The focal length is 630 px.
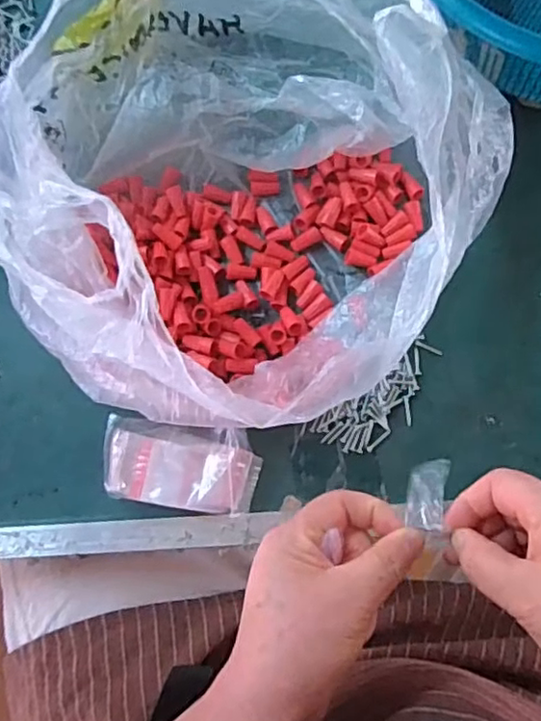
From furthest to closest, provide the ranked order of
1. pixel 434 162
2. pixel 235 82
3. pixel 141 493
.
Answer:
pixel 235 82
pixel 141 493
pixel 434 162

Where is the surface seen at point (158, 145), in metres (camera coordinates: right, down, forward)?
(-0.082, -0.157, 0.457)

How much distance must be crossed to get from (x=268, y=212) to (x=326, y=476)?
200 mm

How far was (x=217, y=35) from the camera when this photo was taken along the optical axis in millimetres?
494

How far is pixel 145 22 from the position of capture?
44.7 cm

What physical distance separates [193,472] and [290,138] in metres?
0.245

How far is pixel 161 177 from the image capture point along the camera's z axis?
0.482 metres

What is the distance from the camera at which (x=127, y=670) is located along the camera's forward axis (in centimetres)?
42.7

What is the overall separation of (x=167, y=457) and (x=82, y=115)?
0.252 meters

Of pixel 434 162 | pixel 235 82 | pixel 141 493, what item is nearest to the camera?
pixel 434 162

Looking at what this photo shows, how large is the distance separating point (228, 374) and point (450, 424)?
0.157 metres

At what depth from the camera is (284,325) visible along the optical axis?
1.440ft

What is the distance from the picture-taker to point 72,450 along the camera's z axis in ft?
1.454

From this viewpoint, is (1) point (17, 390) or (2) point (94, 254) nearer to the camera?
(2) point (94, 254)

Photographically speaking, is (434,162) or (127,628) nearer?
(434,162)

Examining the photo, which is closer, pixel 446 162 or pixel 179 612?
pixel 446 162

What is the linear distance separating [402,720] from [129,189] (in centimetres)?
38.9

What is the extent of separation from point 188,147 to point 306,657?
1.166 feet

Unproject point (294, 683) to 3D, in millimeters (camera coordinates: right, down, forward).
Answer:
(11, 146, 288)

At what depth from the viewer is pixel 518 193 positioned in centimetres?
46.3

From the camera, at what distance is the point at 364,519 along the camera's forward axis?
343 mm

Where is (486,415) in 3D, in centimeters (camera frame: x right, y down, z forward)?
(15.0, 3.8, 43.1)

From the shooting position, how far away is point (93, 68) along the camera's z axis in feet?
1.491
